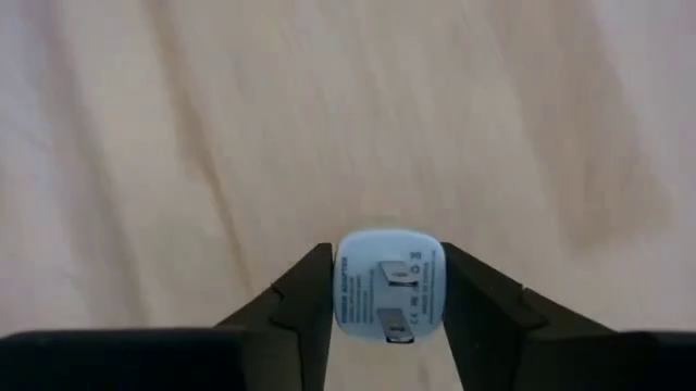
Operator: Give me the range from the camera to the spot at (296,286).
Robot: roughly 0.075 m
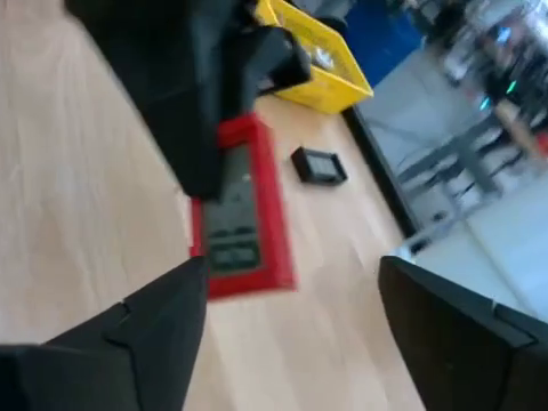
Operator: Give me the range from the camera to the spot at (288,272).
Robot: roughly 0.114 m
